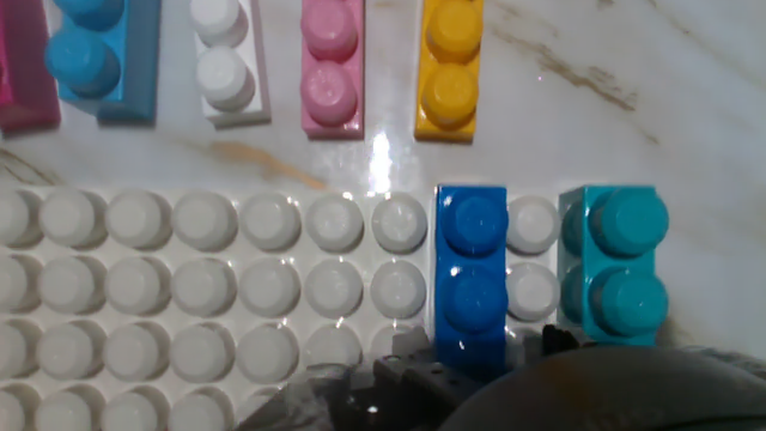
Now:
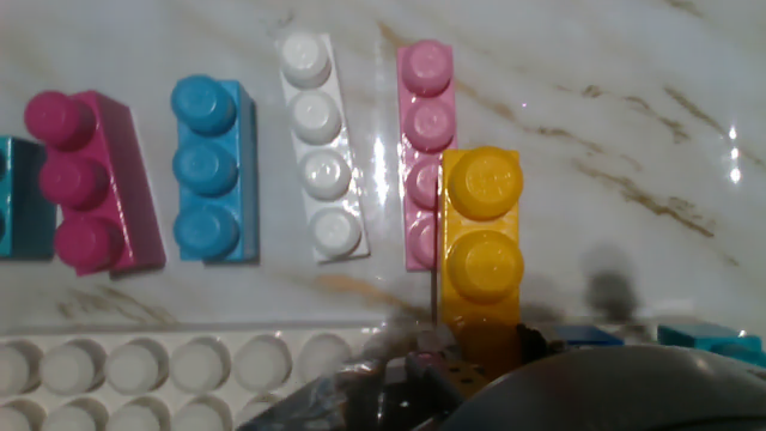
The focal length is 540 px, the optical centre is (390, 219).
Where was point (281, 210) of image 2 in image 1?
[180, 72]
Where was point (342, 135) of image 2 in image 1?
out of view
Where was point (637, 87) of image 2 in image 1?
out of view
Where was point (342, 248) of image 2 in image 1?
[227, 91]
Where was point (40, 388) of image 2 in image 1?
out of view
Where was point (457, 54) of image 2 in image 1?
out of view
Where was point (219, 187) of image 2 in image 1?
[94, 17]
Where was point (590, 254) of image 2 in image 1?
[503, 125]
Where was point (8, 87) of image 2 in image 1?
out of view
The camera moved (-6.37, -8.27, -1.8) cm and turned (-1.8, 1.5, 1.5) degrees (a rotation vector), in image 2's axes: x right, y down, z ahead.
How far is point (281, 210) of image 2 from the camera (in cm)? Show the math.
In image 1: (180, 72)
Lens distortion: small
Corrected for the turn = (180, 72) rotated by (1.8, -1.5, -1.5) degrees = (157, 58)
Disparity in y = 58 − 210 = -152 px
Pixels from centre = 58 − 219 = -161 px
Depth = (focal length × move down − pixels from centre × move ahead) ÷ disparity = (540 × (-8.27) − (-161) × (-1.8)) ÷ (-152) = (-4465.8 − 289.8) ÷ (-152) = -4755.6 ÷ (-152) = 31.3 cm
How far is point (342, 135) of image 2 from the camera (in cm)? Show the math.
In image 1: out of view, so can't triangulate
Depth by eye ≈ 29.7 cm
